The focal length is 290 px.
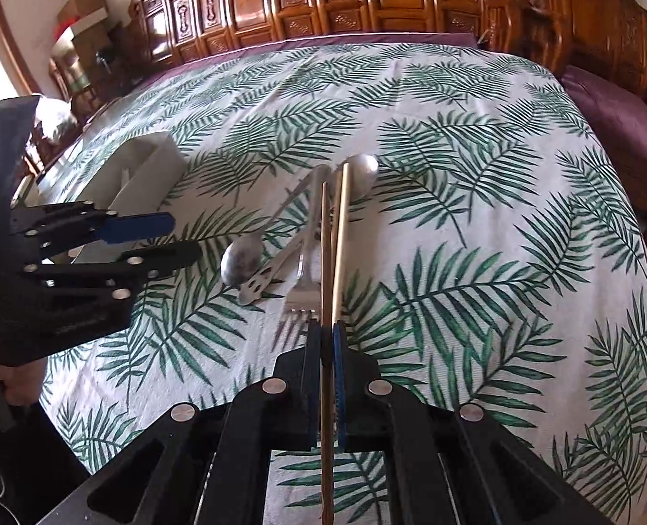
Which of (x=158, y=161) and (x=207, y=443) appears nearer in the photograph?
(x=207, y=443)

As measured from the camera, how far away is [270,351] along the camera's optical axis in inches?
7.36

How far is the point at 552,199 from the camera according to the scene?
20.7cm

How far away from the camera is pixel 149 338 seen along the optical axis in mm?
209

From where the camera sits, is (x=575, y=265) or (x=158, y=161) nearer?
(x=575, y=265)

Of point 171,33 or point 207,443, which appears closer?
point 207,443

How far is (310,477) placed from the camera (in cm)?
13.7

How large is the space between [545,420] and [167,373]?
0.868ft

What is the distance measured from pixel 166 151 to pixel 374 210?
249 millimetres

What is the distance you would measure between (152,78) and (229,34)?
1.963 feet

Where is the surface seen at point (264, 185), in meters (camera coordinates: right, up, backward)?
(-0.059, 0.077, -0.280)

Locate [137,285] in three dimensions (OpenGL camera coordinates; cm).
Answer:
(-9.4, -1.2, -12.6)

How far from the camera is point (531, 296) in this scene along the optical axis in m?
0.168

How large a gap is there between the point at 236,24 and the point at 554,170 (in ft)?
5.015

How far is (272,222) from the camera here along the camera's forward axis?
0.819 feet

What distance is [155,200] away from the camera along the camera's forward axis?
11.57 inches

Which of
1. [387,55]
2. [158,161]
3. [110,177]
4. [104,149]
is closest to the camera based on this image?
[158,161]

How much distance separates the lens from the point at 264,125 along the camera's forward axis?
34.7cm

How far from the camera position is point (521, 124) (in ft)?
0.894

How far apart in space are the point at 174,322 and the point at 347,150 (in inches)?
9.15

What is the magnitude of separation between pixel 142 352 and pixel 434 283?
235mm

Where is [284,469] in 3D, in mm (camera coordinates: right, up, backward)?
(-24, -124, -142)

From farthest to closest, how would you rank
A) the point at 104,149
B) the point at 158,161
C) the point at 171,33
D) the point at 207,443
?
the point at 171,33 > the point at 104,149 > the point at 158,161 > the point at 207,443
